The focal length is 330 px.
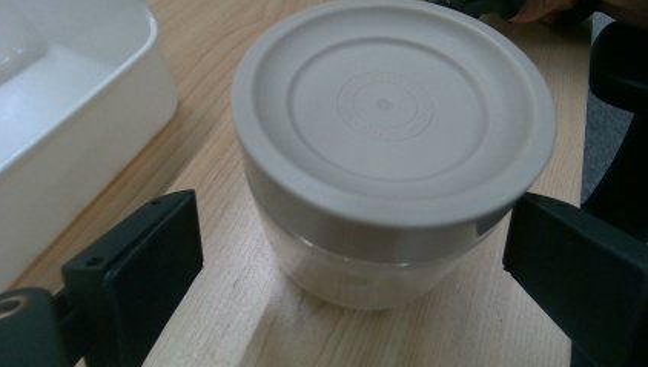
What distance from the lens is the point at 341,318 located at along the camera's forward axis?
0.14m

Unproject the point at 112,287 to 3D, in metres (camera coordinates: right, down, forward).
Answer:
(-0.037, 0.018, 0.058)

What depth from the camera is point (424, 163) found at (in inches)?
3.02

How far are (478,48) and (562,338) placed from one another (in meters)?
0.12

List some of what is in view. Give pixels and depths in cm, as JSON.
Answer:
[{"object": "pale grey lid", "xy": [390, 145], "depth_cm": 8.0}, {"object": "white rectangular plastic tub", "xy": [66, 137], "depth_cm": 12.6}, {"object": "light wooden bench", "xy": [231, 306], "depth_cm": 13.9}]

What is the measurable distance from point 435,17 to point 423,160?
4.9cm

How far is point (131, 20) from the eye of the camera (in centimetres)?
16.5

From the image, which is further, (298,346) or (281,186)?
(298,346)

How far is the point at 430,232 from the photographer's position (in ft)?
0.22

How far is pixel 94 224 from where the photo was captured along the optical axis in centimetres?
15.7

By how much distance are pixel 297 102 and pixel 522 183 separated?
0.184ft

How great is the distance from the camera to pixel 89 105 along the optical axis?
12.9 cm

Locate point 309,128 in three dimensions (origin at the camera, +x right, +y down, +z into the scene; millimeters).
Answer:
(-4, -14, 82)

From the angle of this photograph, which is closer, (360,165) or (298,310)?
(360,165)

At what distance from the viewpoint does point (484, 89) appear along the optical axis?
8.8 cm

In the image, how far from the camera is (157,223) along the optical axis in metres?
0.07

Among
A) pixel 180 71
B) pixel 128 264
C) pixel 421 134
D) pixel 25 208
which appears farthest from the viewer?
pixel 180 71

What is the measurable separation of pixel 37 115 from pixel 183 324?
15.8 cm
